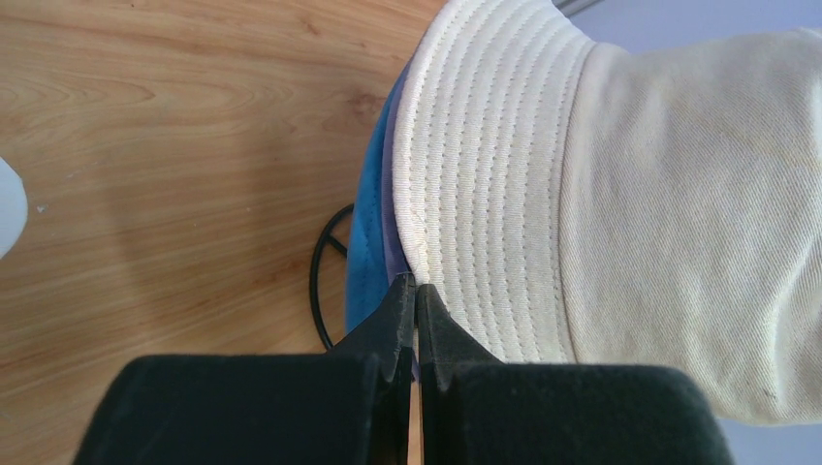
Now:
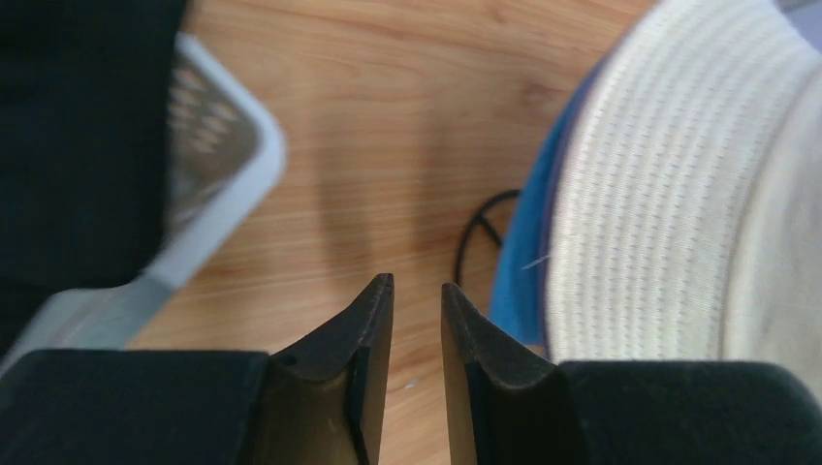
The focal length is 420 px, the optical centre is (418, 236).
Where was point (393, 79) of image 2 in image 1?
[199, 99]
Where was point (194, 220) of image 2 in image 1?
out of view
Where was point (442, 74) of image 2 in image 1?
[259, 89]
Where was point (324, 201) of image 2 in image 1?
[131, 250]
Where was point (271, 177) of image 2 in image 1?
[16, 236]
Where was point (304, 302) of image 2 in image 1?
hidden
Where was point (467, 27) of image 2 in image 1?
[279, 39]
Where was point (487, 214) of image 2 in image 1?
[334, 232]
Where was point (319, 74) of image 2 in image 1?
[97, 98]
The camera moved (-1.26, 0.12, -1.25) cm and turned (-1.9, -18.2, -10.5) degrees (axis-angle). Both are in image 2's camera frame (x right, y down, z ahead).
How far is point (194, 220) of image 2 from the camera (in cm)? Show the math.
Match in image 1: out of view, so can't triangulate
Depth ≈ 13.4 cm
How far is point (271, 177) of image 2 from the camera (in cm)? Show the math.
Match in image 1: (16, 236)
Lens distortion: small
Corrected for the turn = (16, 236) rotated by (1.9, 18.2, 10.5) degrees = (222, 175)
Shift in x = 222 - 271 = -49 px
Pixels from centre = 222 - 418 = -196 px
Depth = (focal length * move right - pixels from centre * move ahead) / shift = (420 * (-1.26) - (-196) * (-1.25)) / (-49) = (-529.2 - 245) / (-49) = -774.2 / (-49) = 15.8 cm
